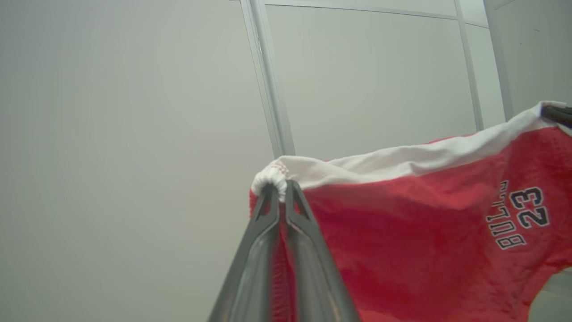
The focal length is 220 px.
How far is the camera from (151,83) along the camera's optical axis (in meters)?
0.514

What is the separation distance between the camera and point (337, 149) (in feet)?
2.412

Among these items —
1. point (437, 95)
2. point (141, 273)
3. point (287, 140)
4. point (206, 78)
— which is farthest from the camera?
point (437, 95)

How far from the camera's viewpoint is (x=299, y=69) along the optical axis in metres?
0.681

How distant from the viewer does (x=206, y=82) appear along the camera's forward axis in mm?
568

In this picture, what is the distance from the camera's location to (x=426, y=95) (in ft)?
3.047

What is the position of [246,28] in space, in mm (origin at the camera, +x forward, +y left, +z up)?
(612, 118, 404)

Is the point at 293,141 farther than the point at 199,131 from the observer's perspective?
Yes

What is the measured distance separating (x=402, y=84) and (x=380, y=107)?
6.43 inches

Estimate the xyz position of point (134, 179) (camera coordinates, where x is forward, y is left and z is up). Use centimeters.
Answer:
(49.5, 35.2, -1.9)

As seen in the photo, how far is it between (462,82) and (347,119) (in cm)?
74.5

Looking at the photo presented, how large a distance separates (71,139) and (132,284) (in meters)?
0.346

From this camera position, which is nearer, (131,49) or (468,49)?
(131,49)

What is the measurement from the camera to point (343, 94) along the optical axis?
2.457 ft

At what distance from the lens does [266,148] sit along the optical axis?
0.633 meters

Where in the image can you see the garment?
(402, 233)

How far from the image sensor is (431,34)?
954mm

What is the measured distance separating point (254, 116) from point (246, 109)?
0.090ft
